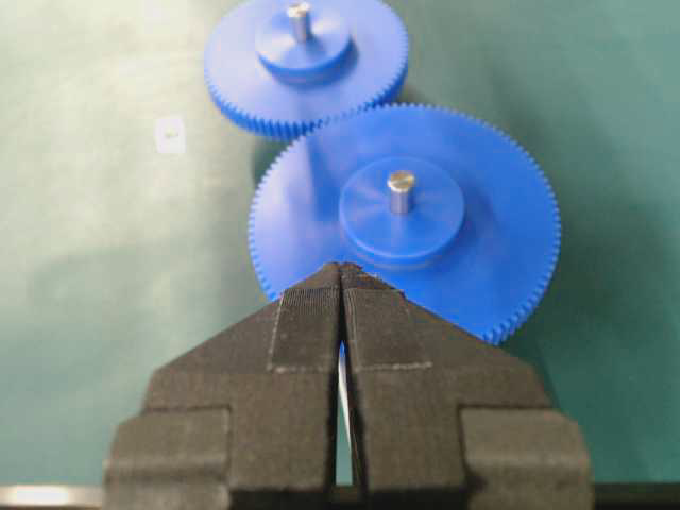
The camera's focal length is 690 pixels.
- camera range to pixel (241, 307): 0.36 m
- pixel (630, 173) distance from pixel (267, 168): 0.21 m
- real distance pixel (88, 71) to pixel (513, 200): 0.30 m
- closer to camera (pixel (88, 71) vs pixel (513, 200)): pixel (513, 200)
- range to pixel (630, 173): 0.39 m
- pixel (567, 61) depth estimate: 0.44 m
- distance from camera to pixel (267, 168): 0.41 m
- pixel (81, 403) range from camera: 0.34 m
